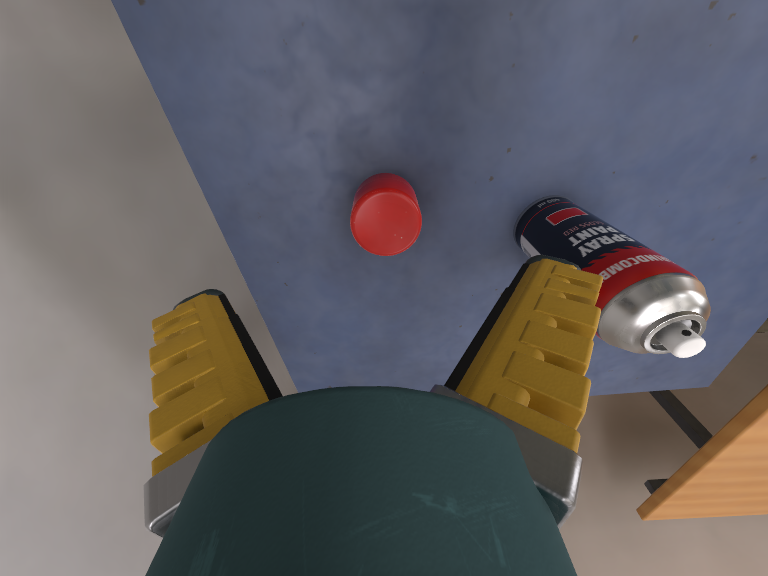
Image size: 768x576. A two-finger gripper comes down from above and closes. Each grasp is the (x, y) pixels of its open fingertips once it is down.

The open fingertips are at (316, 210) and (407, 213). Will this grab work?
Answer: No

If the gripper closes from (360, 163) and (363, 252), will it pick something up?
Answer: Yes

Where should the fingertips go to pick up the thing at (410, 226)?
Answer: [[342, 213], [429, 209]]

